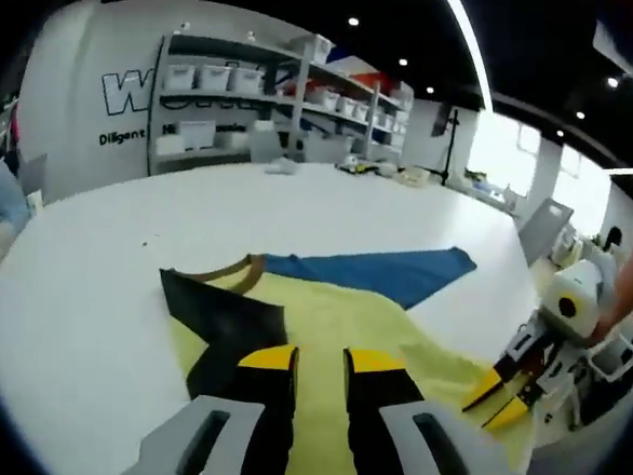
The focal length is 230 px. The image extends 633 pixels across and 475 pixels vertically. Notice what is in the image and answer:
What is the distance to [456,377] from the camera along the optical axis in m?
0.174

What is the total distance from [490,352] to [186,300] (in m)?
0.364

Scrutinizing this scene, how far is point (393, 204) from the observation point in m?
0.746

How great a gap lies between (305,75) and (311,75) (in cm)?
70.5

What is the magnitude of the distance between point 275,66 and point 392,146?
310.6 centimetres

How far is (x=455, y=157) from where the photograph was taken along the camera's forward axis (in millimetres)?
4564

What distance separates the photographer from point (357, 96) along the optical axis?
11.435 ft

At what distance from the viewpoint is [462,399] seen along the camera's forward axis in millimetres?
148

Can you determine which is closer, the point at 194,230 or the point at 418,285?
the point at 418,285

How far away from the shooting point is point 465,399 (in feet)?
0.484

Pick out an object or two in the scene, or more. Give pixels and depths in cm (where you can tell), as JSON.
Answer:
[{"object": "white worktop", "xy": [104, 268]}, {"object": "dark sleeve", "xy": [228, 316], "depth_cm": 17.9}, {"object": "blue panel", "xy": [385, 273], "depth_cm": 34.0}, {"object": "brown-trimmed collar", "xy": [233, 270], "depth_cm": 29.6}]

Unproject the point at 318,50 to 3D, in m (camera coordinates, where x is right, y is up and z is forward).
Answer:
(-0.005, 2.315, 2.132)

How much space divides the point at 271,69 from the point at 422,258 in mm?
3027

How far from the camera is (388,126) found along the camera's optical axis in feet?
12.365

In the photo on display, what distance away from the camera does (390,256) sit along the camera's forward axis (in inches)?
15.66

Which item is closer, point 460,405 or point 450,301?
point 460,405

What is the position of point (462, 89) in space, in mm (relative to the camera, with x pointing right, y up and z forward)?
(3324, 3490, 3658)
